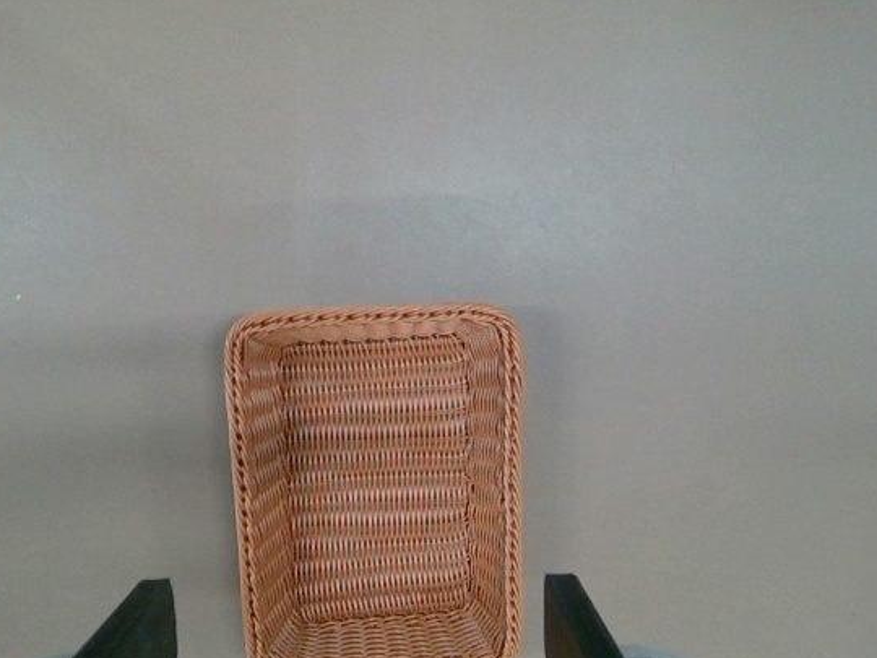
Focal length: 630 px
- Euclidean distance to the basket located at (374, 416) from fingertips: 0.414 m
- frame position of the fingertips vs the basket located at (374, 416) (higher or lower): lower
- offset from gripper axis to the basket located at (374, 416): 0.010 m to the left / 0.041 m down
